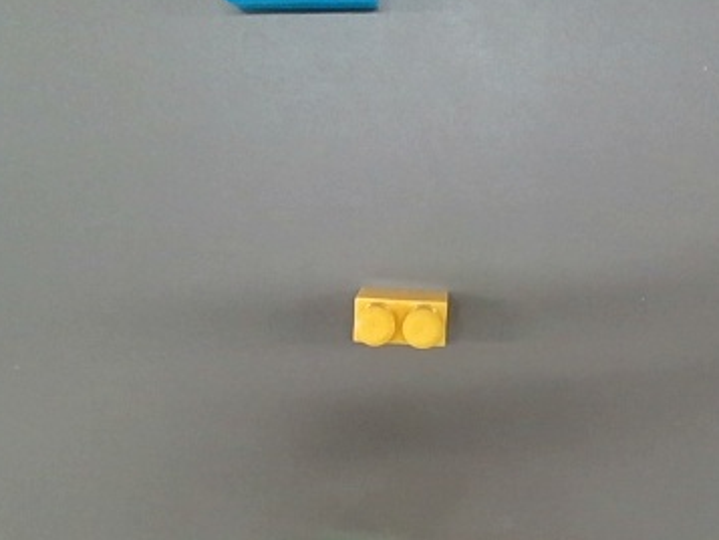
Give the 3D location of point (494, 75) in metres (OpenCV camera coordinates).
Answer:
(0.093, -0.133, 0.529)

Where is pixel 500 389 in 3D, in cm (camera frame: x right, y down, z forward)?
(10.4, 8.8, 56.5)

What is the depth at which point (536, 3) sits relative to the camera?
1.700 ft

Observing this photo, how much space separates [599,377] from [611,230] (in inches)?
4.29

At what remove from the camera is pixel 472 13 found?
52.4 cm

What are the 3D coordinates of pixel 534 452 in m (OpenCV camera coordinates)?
(0.132, 0.137, 0.571)

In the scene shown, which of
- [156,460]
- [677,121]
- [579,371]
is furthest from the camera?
[156,460]

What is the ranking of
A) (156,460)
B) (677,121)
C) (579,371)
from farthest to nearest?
(156,460) > (579,371) > (677,121)

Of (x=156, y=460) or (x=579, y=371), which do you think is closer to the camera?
(x=579, y=371)

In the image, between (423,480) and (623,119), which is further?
(423,480)

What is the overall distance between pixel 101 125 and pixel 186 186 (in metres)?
0.069

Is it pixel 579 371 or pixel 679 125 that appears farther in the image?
pixel 579 371

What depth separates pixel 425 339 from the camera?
51.5cm

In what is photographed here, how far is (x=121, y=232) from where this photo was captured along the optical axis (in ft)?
1.883

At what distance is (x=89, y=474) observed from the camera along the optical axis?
60.8cm

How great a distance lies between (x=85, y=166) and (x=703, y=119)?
0.430 m

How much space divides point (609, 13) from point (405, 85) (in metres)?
0.146

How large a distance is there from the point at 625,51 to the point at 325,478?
14.81 inches

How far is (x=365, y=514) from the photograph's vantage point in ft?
1.944

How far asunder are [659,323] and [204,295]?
1.079 feet

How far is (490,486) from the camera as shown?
0.579m

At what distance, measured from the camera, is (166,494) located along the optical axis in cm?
60.5

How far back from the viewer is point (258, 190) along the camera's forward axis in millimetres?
559
